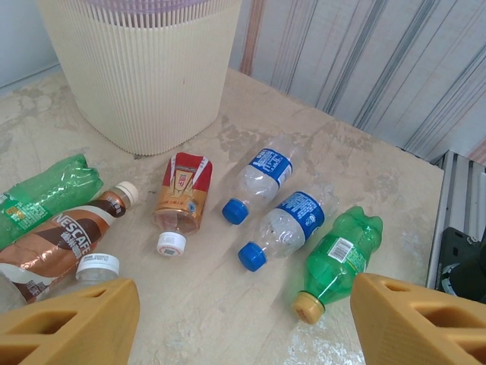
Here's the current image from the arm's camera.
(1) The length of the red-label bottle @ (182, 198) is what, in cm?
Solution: 13.0
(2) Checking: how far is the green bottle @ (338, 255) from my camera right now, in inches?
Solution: 12.8
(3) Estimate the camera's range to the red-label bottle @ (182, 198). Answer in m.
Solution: 0.344
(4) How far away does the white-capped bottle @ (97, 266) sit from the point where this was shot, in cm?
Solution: 29.4
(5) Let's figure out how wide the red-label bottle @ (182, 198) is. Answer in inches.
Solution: 2.1
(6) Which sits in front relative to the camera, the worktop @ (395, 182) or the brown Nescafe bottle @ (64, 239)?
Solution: brown Nescafe bottle
